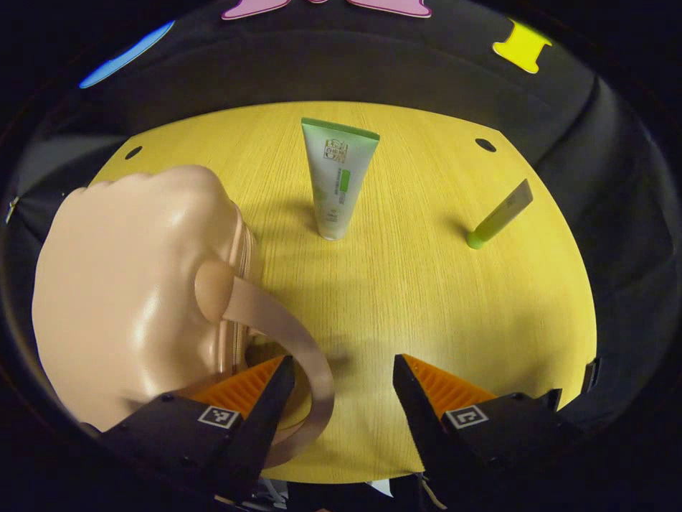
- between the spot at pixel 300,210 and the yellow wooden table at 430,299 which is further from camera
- The spot at pixel 300,210
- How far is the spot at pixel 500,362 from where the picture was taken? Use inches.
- Approximately 7.9 in
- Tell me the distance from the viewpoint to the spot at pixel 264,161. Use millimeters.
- Approximately 306 mm
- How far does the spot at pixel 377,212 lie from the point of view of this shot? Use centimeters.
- Approximately 27.8 cm
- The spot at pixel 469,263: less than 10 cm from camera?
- No
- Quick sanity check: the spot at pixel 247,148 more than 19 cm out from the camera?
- Yes
